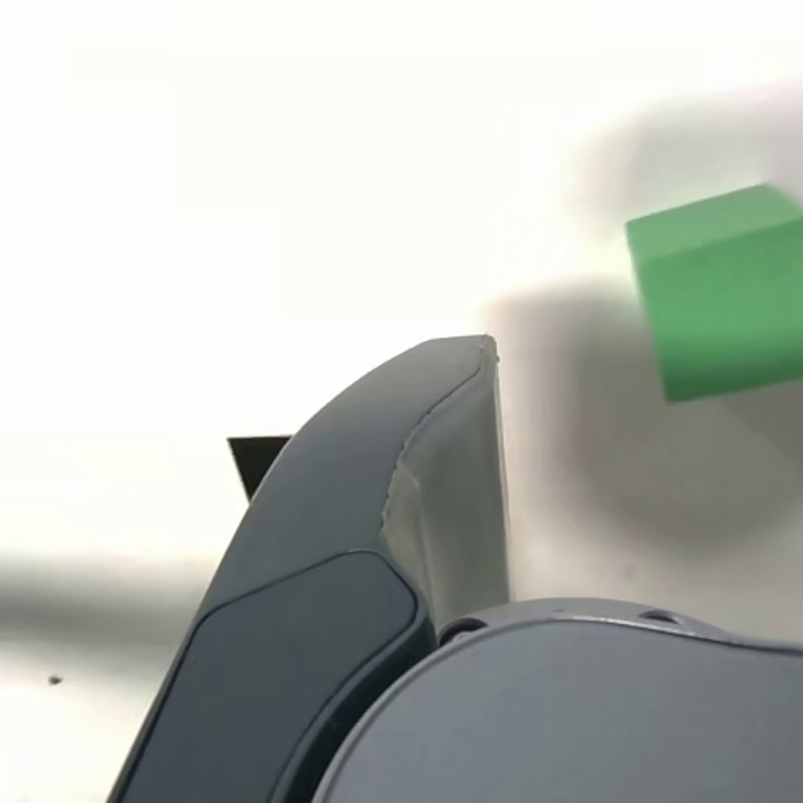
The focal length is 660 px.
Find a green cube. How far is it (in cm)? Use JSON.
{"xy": [725, 276], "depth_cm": 15.3}
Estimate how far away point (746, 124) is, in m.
0.173
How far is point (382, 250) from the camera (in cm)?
20.1
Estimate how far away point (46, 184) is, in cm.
20.3
